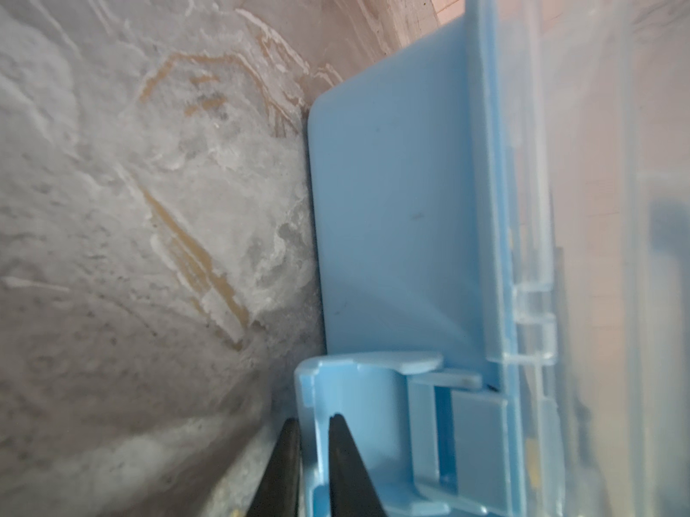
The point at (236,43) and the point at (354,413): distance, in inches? Approximately 5.0 inches.
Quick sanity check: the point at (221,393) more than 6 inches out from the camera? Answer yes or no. No.
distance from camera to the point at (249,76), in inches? Approximately 4.1 inches.
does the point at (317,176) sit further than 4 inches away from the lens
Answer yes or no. Yes.
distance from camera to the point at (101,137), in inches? Approximately 2.5 inches.
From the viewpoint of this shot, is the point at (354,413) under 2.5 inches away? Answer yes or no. No.
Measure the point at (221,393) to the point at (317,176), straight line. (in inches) Approximately 3.5 inches.
